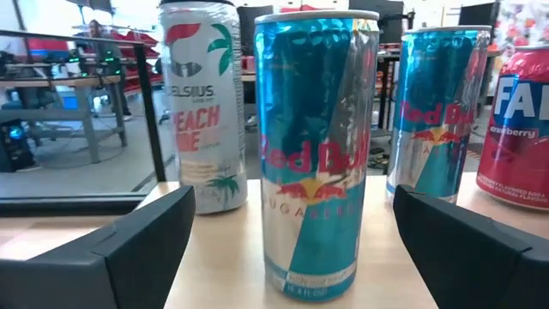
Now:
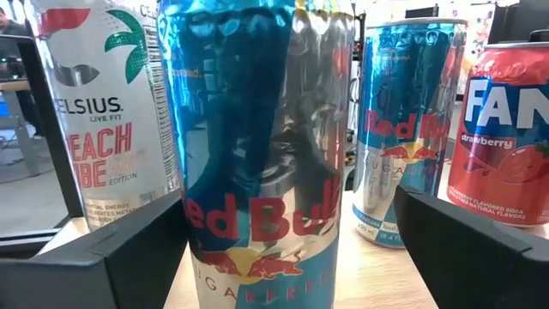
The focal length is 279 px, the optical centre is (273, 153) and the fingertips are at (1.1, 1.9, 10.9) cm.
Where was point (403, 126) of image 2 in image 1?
[431, 114]
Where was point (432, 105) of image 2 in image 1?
[457, 97]
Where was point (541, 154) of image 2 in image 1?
out of view
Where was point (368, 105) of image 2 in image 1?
[403, 96]
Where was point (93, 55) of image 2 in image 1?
[199, 55]
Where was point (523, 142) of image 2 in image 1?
[545, 132]
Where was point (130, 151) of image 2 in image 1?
[217, 125]
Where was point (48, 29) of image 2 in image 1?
[172, 38]
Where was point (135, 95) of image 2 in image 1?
[223, 84]
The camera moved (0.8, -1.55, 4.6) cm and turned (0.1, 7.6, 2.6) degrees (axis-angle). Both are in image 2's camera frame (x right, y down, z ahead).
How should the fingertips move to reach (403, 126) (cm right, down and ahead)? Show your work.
Same point in image 1: (431, 114)
Lens distortion: small
Corrected for the turn = (431, 114) rotated by (-0.1, -7.6, -2.6) degrees = (384, 111)
Parallax in x = 384 - 403 = -19 px
Pixels from centre = 384 - 273 = 111 px
Depth = (focal length · move right - pixels from centre · move ahead) / parallax = (279 · 0.8 - 111 · 4.6) / (-19) = (223.2 - 510.6) / (-19) = -287.4 / (-19) = 15.1 cm
Right of the camera = (x - centre x) · depth / focal length = (403 - 273) · 15.1 / 279 = 7.0 cm
Down from the camera = (y - centre y) · depth / focal length = (126 - 153) · 15.1 / 279 = -1.5 cm
Offset = (right, down, depth) - fingertips = (7.0, -1.5, 15.1) - (1.1, 1.9, 10.9) = (5.9, -3.4, 4.2) cm
Is that point where the fingertips would close? no
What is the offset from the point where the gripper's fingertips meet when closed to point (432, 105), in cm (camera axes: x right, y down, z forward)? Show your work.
Same point in image 1: (457, 97)
Lens distortion: small
Corrected for the turn = (457, 97) rotated by (-0.1, -7.6, -2.6) degrees = (405, 95)
Parallax in x = 405 - 432 = -27 px
Pixels from centre = 405 - 273 = 132 px
Depth = (focal length · move right - pixels from centre · move ahead) / parallax = (279 · 0.8 - 132 · 4.6) / (-27) = (223.2 - 607.2) / (-27) = -384 / (-27) = 14.2 cm
Right of the camera = (x - centre x) · depth / focal length = (432 - 273) · 14.2 / 279 = 8.1 cm
Down from the camera = (y - centre y) · depth / focal length = (105 - 153) · 14.2 / 279 = -2.4 cm
Offset = (right, down, depth) - fingertips = (8.1, -2.4, 14.2) - (1.1, 1.9, 10.9) = (7.0, -4.3, 3.3) cm
Is that point where the fingertips would close? no
